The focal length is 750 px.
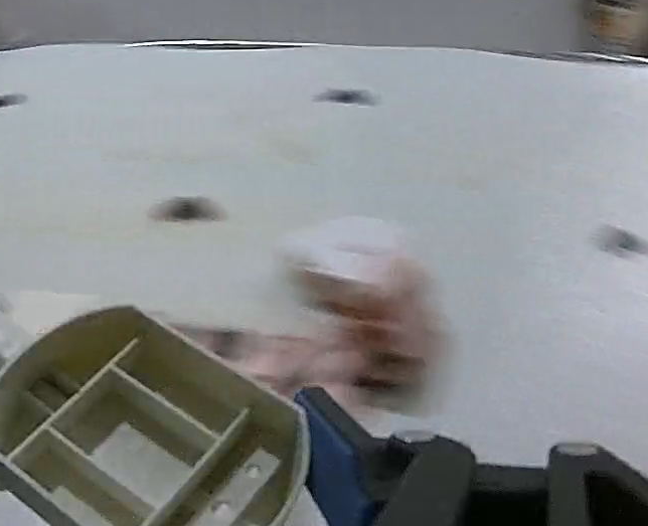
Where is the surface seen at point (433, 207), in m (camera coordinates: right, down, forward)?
(0.059, -0.029, 0.402)

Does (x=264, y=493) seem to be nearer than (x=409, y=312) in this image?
Yes

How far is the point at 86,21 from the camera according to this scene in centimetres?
131.4

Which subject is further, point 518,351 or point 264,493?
point 518,351

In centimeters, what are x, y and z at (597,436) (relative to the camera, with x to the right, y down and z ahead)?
(10.8, 6.7, 27.2)

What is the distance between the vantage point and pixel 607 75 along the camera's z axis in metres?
0.557

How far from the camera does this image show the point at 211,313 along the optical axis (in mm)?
330

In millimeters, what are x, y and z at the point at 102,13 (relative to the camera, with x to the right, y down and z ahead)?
(-404, -470, 1304)

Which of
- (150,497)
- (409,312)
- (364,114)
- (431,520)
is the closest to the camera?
(431,520)

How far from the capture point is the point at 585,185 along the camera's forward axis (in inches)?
16.60

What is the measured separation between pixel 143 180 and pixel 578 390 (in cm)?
26.8

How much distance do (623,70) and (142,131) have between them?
1.269 ft

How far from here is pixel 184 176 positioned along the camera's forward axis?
428mm

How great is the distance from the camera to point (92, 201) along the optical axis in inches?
15.94

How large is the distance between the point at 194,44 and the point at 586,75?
1.058 feet

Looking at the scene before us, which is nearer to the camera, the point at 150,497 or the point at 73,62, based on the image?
the point at 150,497

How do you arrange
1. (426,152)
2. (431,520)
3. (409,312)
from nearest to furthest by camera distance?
1. (431,520)
2. (409,312)
3. (426,152)

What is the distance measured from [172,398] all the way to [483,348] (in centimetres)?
20.4

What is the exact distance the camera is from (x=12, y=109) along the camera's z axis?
20.12 inches

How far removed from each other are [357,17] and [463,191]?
0.947 meters

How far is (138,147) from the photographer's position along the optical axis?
0.458m

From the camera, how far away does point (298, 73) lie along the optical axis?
21.69 inches

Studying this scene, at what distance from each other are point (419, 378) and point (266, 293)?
0.085 meters
